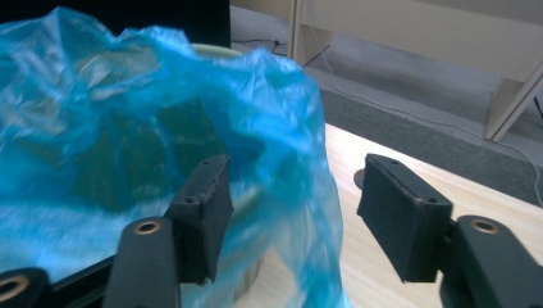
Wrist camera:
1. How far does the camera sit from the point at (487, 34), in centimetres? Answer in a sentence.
From the lens, the point at (487, 34) is about 119.7 centimetres away.
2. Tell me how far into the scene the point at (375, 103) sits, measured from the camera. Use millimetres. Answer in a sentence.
From where the picture was taken, the point at (375, 103) is about 1640 millimetres away.
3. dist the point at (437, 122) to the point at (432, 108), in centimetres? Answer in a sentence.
From the point at (437, 122) to the point at (432, 108) it is 12.9 centimetres.
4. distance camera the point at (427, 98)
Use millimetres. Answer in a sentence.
The point at (427, 98) appears at a camera distance of 1689 millimetres.
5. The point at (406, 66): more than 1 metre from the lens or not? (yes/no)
yes
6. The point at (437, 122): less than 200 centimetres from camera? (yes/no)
yes
